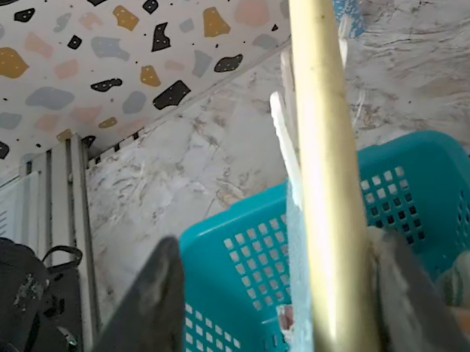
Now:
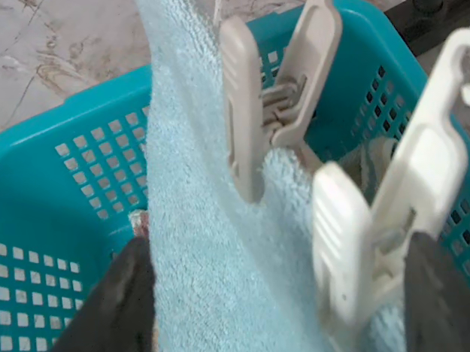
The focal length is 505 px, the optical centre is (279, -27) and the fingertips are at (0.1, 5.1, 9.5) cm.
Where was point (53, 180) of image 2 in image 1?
[222, 268]
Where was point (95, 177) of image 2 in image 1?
[250, 270]
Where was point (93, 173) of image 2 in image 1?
[249, 266]
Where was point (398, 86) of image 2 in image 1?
out of view
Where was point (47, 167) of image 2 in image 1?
[218, 256]
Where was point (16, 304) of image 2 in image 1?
out of view
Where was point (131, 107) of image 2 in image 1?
[272, 215]
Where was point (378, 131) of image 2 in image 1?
out of view
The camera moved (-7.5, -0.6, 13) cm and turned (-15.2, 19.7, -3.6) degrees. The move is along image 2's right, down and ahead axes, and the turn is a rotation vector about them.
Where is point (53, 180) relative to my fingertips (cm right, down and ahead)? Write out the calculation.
In image 1: (222, 268)
Lens distortion: small, but non-square pixels can throw off triangulation
Estimated depth ≈ 30.5 cm
Right of the camera ≈ -13.6 cm
Down from the camera ≈ 11.7 cm
Offset = (right, down, depth) − fingertips = (-13.6, 11.7, 30.5) − (0.1, 5.1, 9.5) = (-13.7, 6.6, 21.0) cm
Between the fingers? no
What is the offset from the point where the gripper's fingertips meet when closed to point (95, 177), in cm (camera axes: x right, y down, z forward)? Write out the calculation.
In image 1: (250, 270)
Lens distortion: small, but non-square pixels can throw off triangulation
Estimated depth ≈ 32.0 cm
Right of the camera ≈ -11.7 cm
Down from the camera ≈ 12.0 cm
Offset = (right, down, depth) − fingertips = (-11.7, 12.0, 32.0) − (0.1, 5.1, 9.5) = (-11.8, 6.9, 22.5) cm
Between the fingers? no
